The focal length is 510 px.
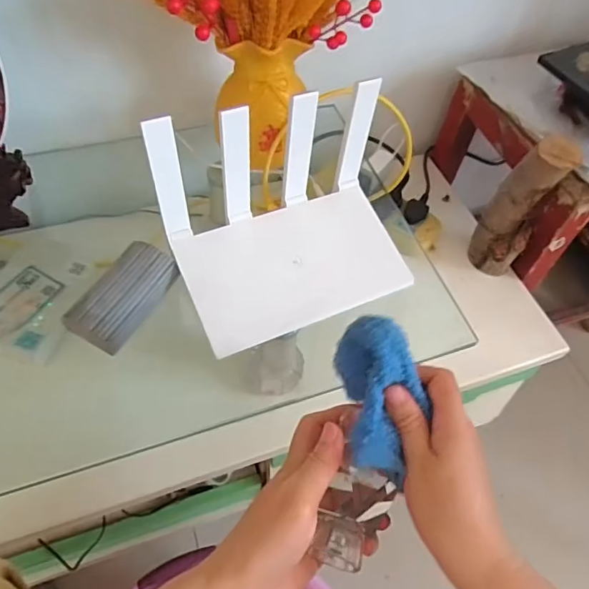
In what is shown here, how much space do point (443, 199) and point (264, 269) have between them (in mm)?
409

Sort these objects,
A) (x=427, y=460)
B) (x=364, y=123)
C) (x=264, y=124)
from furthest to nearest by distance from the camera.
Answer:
(x=264, y=124)
(x=364, y=123)
(x=427, y=460)

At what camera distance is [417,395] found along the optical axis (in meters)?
0.351

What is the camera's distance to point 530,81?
0.704 m

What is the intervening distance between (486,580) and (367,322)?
170 millimetres

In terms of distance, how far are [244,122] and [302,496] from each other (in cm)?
30.8

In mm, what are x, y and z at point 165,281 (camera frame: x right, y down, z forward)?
(-127, -13, 502)

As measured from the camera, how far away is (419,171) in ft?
2.603

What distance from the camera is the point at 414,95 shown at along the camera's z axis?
79.7 centimetres

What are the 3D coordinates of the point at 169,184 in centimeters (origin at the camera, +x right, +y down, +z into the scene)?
(-11.5, -10.2, 46.8)

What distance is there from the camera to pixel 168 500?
680mm

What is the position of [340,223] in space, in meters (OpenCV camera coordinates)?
(0.050, -0.078, 0.555)

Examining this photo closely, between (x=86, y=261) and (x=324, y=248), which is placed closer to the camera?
(x=324, y=248)

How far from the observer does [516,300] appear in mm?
722

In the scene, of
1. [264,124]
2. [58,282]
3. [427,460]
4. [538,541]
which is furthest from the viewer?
[538,541]

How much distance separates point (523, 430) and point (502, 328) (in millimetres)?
309

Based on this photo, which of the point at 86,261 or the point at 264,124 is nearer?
the point at 264,124

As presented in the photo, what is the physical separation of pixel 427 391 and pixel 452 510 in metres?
0.080

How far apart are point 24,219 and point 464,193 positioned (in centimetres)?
81.1

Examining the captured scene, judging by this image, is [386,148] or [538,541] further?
[538,541]

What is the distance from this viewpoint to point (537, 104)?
676mm

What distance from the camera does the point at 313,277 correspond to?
20.95 inches

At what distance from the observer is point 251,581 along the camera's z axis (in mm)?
297
